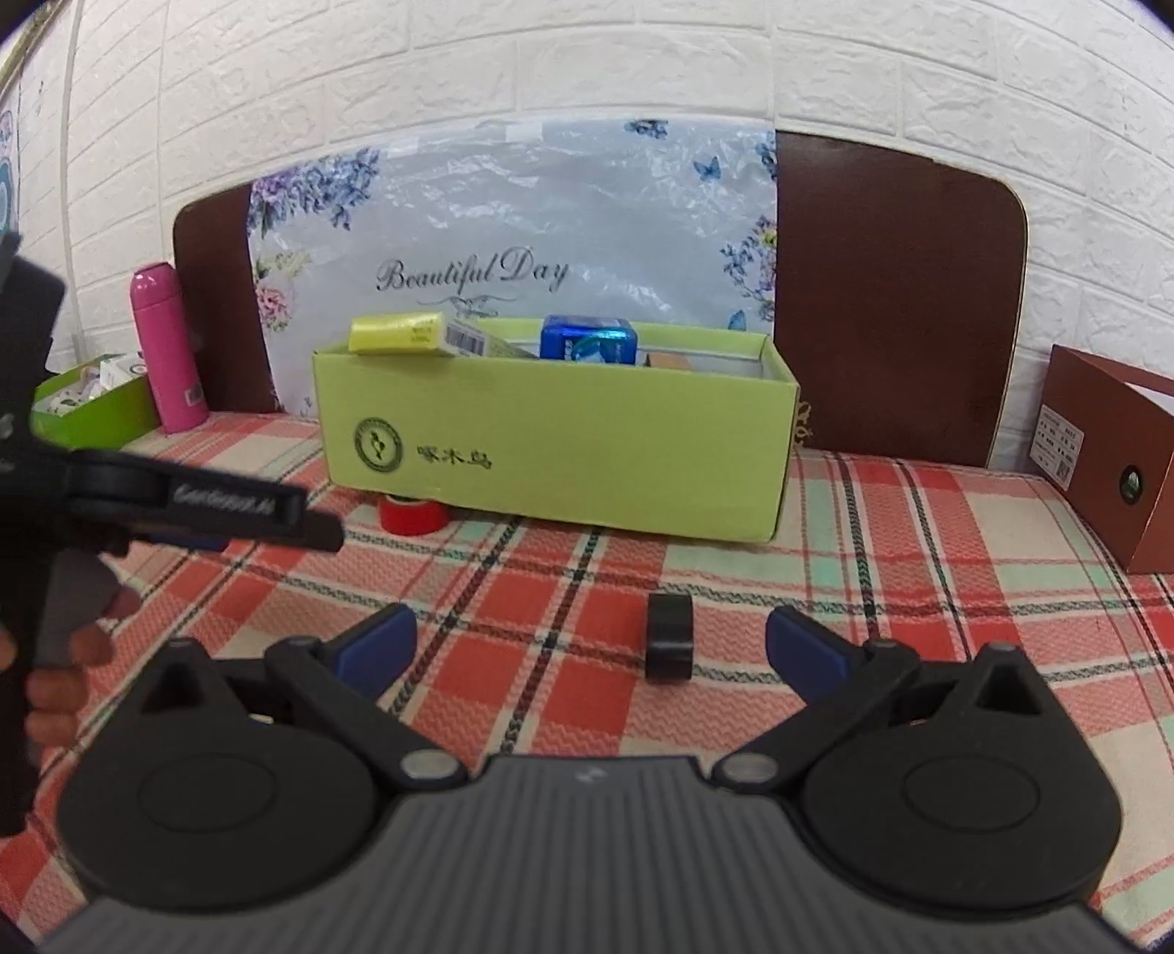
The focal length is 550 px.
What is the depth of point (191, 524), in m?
0.131
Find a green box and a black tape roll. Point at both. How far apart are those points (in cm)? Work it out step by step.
Green box: at (601, 445), depth ≈ 27.5 cm
Black tape roll: at (670, 610), depth ≈ 21.7 cm
Difference across the image ≈ 7.5 cm
Depth difference = 27.5 − 21.7 = 5.8 cm
Straight-line distance = √(difference across the image² + depth difference²) = √(7.5² + 5.8²) = 9.5 cm
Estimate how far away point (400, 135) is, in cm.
38.8
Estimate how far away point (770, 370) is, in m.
0.316
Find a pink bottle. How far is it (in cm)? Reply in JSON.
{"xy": [156, 303], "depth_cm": 42.9}
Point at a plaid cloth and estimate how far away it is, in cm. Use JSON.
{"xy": [947, 561], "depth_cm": 26.9}
